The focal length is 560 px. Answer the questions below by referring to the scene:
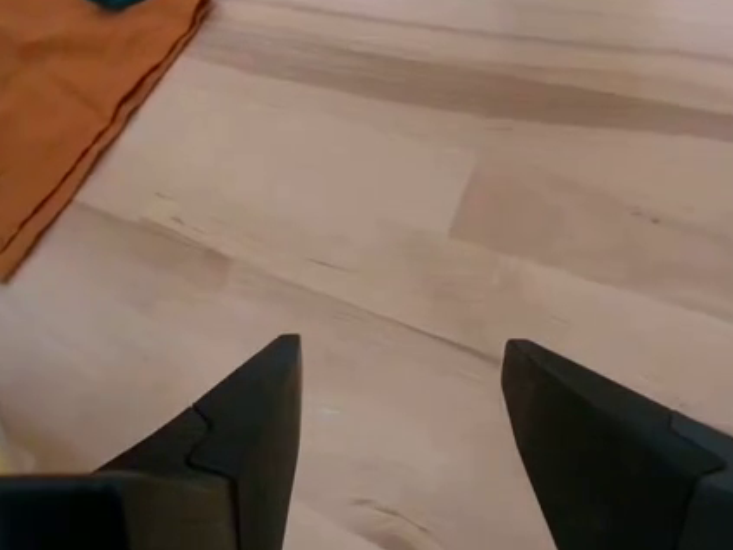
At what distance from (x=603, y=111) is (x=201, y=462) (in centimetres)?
26.8

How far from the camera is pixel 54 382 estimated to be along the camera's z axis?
12.13 inches

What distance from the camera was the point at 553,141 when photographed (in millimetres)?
274

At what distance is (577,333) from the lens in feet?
0.80

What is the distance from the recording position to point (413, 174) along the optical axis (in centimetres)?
28.9

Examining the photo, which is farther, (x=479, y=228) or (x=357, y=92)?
(x=357, y=92)

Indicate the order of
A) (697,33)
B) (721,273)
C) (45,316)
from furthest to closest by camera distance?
(45,316) > (697,33) > (721,273)

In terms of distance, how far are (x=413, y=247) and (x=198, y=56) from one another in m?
0.20

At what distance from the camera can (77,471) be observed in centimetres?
28.8

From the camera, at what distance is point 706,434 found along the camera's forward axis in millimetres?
71

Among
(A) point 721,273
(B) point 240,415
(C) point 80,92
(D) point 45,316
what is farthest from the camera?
(C) point 80,92

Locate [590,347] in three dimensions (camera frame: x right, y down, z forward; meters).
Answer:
(0.094, 0.031, 0.242)

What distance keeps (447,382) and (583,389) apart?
0.17 meters

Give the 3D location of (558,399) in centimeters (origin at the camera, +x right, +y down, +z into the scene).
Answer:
(2.9, 1.9, 8.7)

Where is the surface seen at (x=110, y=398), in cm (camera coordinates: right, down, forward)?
(-13.8, 6.6, 29.6)

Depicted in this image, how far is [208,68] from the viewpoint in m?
0.35

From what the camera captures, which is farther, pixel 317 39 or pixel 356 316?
pixel 317 39

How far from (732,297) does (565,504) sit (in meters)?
0.19

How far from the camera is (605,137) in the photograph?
268 millimetres

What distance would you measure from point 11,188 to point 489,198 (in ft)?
1.00

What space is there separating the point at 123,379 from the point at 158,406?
0.03 m

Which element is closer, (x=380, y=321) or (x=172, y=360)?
(x=380, y=321)

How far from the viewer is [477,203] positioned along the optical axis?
0.902 feet
